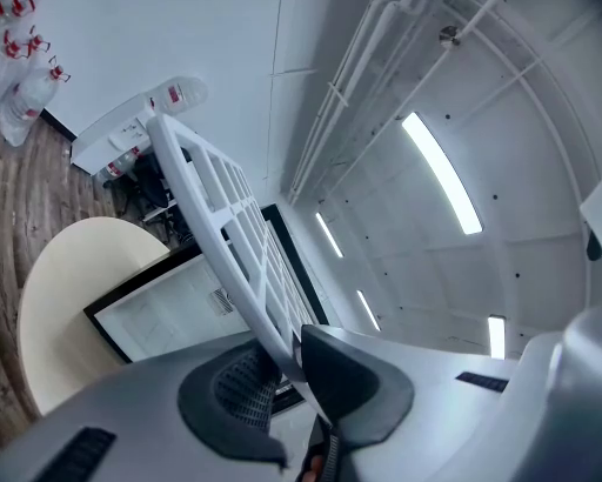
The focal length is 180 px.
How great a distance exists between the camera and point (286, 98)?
2.130m

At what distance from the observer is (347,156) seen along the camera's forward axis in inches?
143.12

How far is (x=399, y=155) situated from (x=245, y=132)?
2423mm

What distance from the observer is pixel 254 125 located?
2.200m

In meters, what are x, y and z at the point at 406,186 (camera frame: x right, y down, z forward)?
(1.903, -0.985, 2.904)

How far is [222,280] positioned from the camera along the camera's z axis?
0.228 ft

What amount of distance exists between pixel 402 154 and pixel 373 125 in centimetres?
68.0

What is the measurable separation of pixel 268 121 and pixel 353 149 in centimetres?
184.2

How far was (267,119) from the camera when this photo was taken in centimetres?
226.5

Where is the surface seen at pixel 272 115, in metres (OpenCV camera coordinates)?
(-0.401, -1.841, 2.268)

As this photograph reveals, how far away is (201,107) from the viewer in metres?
1.436

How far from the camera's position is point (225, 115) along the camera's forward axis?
5.712ft

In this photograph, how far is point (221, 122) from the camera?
5.873ft

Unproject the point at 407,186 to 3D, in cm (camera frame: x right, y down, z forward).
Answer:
(191.5, -98.0, 288.5)

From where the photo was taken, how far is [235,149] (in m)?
2.345
